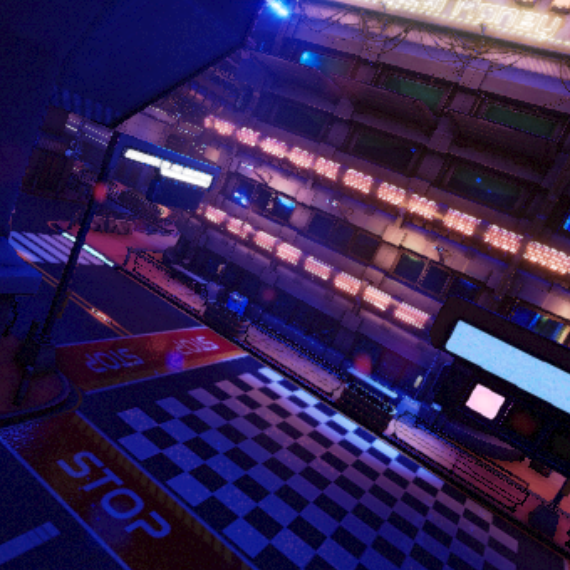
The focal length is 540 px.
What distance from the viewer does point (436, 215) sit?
25013 millimetres

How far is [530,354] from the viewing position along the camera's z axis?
28.0 feet

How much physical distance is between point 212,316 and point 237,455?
35.0 feet

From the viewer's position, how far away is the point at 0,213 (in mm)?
10244

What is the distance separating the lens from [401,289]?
2659cm

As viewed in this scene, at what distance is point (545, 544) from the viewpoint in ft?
67.4

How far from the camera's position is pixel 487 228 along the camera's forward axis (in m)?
24.3

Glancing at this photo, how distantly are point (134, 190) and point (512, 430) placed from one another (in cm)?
5412

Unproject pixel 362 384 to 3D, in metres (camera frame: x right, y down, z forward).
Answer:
(3.63, 4.86, 27.35)

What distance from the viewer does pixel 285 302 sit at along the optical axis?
29.7 m

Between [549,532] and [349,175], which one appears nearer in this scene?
[549,532]

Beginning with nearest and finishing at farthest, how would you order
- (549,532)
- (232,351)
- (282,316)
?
(549,532), (232,351), (282,316)

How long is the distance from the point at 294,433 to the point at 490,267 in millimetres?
11933

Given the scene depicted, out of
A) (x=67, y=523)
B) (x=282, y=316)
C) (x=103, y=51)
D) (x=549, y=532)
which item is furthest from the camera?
(x=282, y=316)

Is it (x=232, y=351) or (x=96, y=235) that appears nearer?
(x=232, y=351)

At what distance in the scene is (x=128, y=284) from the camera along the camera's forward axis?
26.6 metres

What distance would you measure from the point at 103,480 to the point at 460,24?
23.4m

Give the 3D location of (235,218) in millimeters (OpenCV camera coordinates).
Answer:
(-2873, -3693, 29414)

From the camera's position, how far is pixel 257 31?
1193 inches

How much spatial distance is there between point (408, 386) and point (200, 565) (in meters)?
17.6

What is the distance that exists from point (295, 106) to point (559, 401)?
24.0 m

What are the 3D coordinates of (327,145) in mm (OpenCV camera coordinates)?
(2026, -7225, 27844)

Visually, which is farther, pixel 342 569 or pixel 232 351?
pixel 232 351
